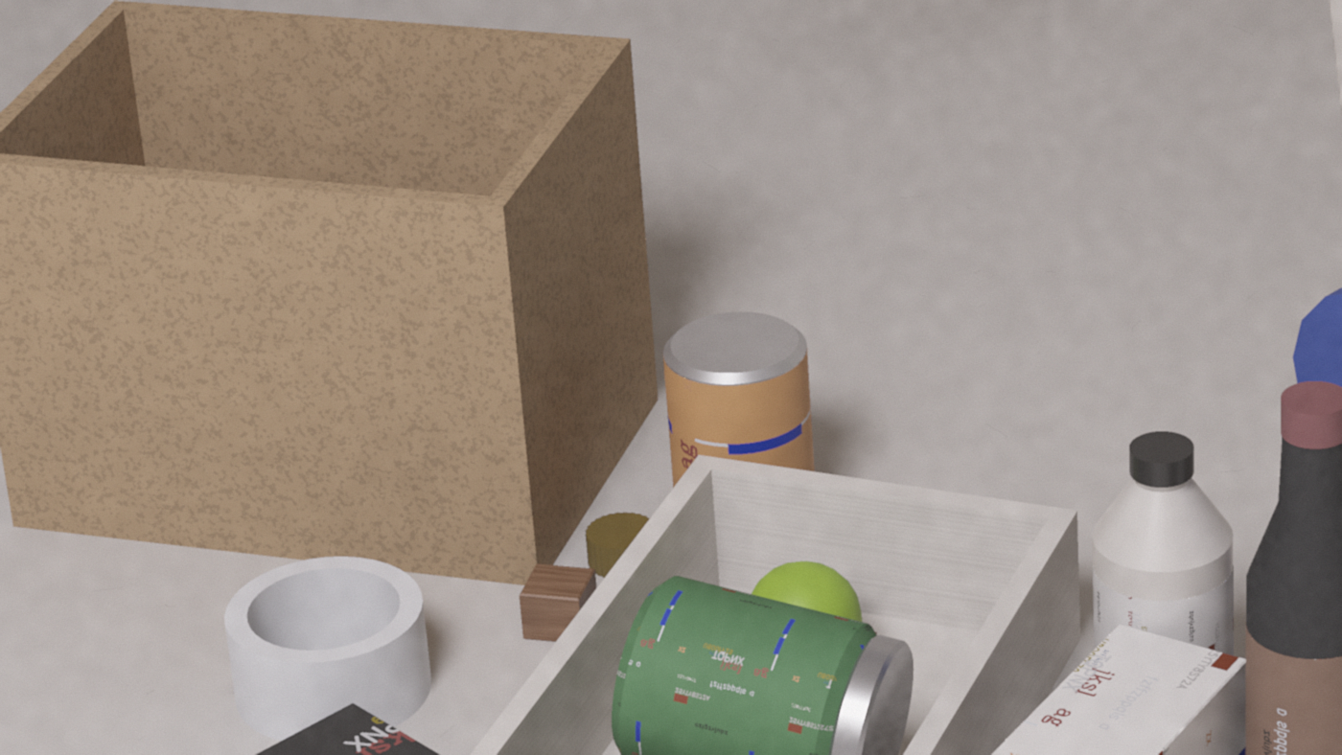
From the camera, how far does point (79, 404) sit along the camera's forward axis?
7.357ft

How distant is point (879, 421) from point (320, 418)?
1.064 ft

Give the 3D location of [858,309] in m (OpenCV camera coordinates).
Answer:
(0.107, -0.039, 2.449)

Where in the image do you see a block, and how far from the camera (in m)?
(553, 600), 2.147 m

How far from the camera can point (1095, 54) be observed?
8.955 feet

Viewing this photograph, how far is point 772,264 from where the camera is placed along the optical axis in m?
2.504

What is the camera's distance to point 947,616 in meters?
2.140

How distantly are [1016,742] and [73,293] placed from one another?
0.585 metres

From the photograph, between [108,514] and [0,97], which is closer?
[108,514]

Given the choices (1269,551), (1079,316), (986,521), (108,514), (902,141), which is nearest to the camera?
(1269,551)

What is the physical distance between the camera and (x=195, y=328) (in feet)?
7.201

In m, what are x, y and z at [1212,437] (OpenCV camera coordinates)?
(0.290, 0.032, 2.296)

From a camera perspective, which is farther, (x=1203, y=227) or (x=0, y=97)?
(x=0, y=97)

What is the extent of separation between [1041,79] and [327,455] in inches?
26.87

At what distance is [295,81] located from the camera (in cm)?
233.1

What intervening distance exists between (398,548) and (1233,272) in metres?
0.542

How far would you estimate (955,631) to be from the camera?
7.016 ft

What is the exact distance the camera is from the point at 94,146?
2324mm
